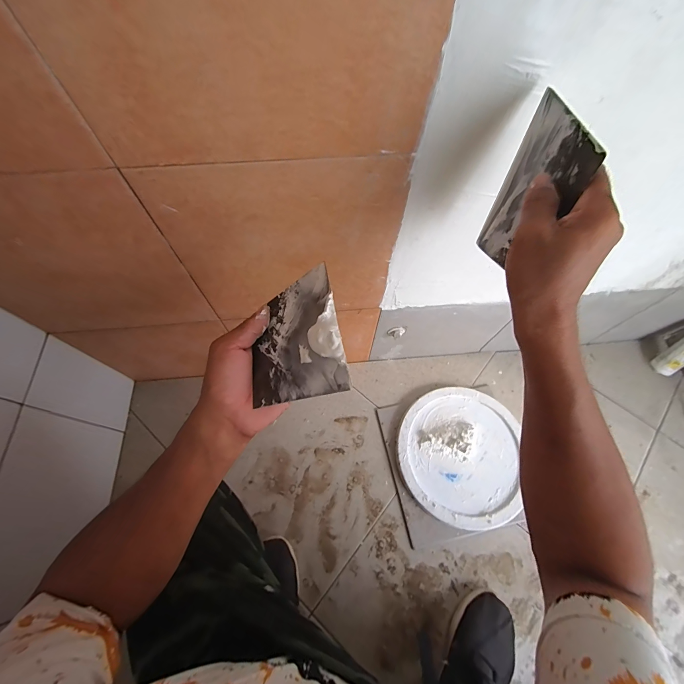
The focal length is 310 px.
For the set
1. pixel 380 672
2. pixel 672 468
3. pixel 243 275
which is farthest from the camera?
pixel 672 468

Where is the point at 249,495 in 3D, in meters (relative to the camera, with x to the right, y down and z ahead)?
(-0.208, 0.342, 0.693)

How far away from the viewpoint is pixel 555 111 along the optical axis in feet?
0.82

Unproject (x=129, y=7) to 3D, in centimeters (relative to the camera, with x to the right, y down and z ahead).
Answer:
(-13.7, -21.6, 20.0)

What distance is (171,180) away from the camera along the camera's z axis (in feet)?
1.00

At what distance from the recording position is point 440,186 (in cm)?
34.9

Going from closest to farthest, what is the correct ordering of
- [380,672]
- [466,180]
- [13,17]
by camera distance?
[13,17] < [466,180] < [380,672]

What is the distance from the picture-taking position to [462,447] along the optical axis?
68.5 centimetres

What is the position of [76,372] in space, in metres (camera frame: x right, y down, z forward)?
(-0.531, 0.061, 0.618)

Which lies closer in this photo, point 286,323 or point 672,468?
point 286,323

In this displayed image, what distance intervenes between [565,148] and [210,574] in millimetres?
530

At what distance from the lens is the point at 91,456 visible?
2.116 ft

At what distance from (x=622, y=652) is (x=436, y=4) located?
445mm

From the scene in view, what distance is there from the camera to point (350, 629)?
23.72 inches

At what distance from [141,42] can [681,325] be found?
1194mm

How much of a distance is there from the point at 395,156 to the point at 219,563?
1.574ft

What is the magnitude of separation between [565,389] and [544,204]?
5.84 inches

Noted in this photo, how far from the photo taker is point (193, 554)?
0.34 metres

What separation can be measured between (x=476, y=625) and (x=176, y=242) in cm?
79.8

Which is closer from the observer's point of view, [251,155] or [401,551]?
[251,155]

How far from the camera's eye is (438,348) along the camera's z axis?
0.81 metres

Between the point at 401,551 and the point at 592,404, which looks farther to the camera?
the point at 401,551

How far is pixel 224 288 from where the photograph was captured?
0.48 meters
